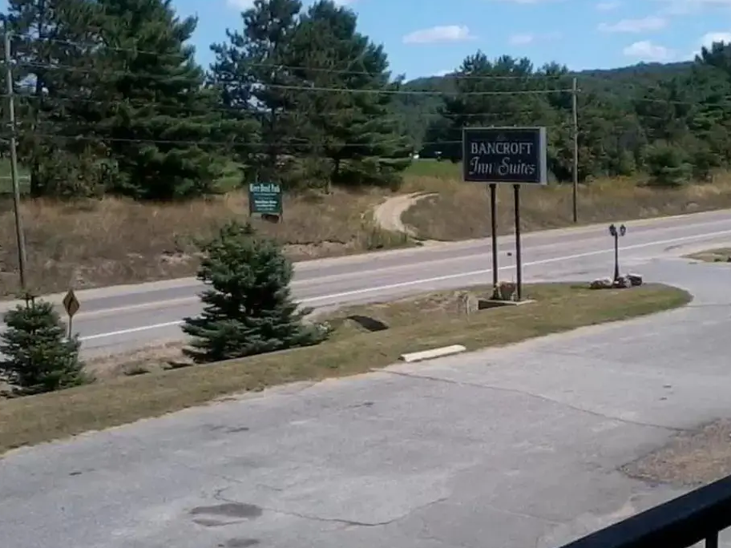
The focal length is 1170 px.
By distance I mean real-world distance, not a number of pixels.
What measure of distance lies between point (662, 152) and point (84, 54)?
136 feet

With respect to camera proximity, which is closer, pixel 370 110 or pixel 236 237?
pixel 236 237

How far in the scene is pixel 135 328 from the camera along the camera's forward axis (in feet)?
92.7

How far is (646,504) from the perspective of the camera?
32.9 feet

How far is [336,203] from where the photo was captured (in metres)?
58.1

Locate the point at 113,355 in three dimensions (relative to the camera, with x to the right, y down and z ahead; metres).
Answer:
(-5.07, 1.64, 24.01)

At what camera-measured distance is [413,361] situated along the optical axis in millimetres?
17508

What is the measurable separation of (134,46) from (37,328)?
34797mm

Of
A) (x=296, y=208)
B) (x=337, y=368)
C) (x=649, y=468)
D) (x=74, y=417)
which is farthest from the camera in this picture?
(x=296, y=208)

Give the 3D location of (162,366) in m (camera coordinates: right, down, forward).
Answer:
(-3.88, 1.77, 22.73)

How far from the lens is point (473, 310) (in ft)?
95.7

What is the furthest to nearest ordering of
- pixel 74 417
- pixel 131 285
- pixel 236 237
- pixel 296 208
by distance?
pixel 296 208, pixel 131 285, pixel 236 237, pixel 74 417

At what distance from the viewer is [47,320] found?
18648mm

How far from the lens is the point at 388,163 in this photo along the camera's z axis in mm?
61203

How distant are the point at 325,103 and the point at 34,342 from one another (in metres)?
43.1

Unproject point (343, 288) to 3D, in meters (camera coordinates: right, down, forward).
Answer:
(-0.66, 0.42, 35.46)

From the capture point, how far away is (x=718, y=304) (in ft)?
81.9

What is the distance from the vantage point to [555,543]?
9.00 m

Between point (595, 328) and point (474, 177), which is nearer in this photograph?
point (595, 328)

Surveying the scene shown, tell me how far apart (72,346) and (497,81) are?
54.2 metres

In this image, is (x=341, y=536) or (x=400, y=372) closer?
(x=341, y=536)

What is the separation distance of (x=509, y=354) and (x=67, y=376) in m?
6.81

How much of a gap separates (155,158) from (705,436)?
41.3 meters
